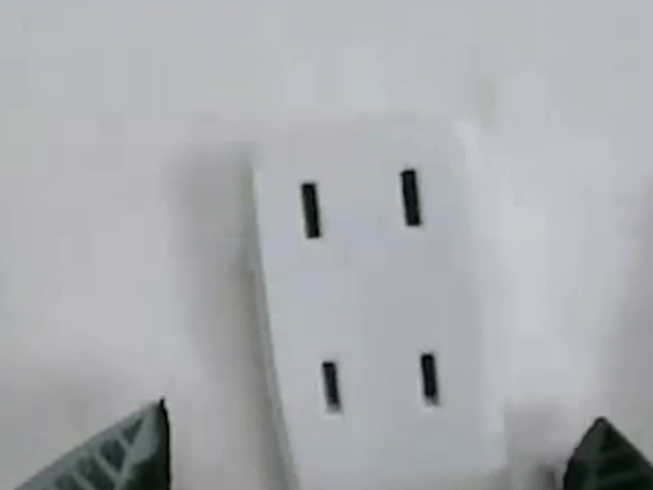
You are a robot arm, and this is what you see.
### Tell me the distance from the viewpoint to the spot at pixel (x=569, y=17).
13.5cm

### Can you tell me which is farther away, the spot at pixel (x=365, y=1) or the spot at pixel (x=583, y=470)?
the spot at pixel (x=365, y=1)

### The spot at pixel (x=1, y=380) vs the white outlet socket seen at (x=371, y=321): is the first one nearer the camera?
no

